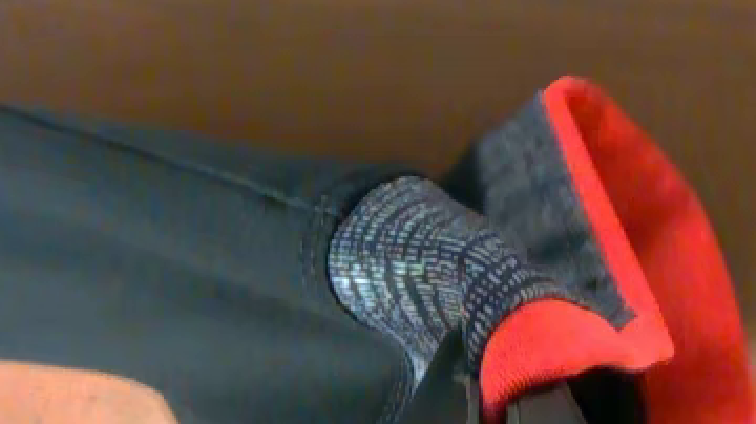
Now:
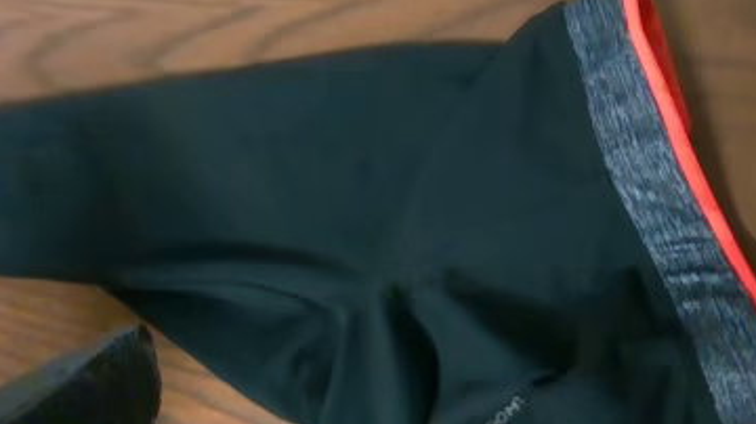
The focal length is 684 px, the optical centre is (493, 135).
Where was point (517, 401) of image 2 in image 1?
hidden
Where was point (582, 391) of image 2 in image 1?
hidden
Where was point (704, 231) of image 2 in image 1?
moved
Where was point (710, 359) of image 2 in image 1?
moved
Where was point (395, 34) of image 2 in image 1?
out of view
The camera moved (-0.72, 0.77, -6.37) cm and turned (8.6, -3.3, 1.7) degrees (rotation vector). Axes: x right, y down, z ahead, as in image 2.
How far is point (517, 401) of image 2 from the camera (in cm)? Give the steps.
Same point in image 1: hidden, so can't triangulate
Depth ≈ 37.2 cm
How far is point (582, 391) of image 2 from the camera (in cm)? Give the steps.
Same point in image 1: hidden, so can't triangulate
Depth ≈ 35.9 cm
